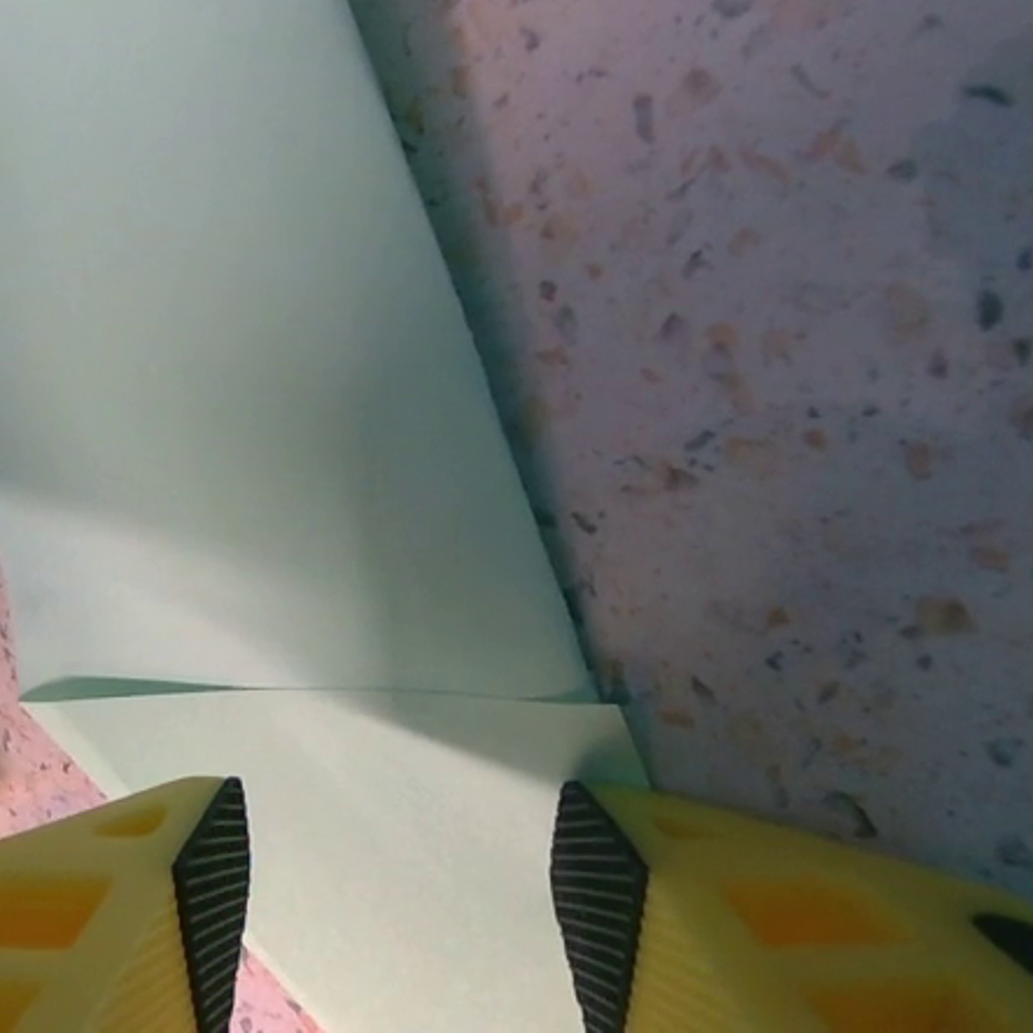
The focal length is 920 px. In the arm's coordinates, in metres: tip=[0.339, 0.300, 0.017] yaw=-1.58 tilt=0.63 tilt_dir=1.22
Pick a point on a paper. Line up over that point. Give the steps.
Paper: at (94, 148)
Spot straight below the gripper: (454, 780)
Gap right in the picture: about -0.050 m
Gap up in the picture: about 0.069 m
Picture right, in the arm's axes = (cos(yaw), sin(yaw)) = (cos(-1.58), sin(-1.58)) = (-0.009, -1.000)
Picture up, in the arm's axes = (-sin(yaw), cos(yaw)) = (1.000, -0.009)
Move = gap right * picture right + gap up * picture up = -0.050 * (-0.009, -1.000) + 0.069 * (1.000, -0.009) = (0.069, 0.049) m
Goal = tip + move = (0.339, 0.300) + (0.069, 0.049) = (0.408, 0.349) m
Distance to move = sqrt(0.069^2 + 0.049^2) = 0.085 m
Lined up before the move (within 0.02 m)? 0.085 >= 0.02, so no
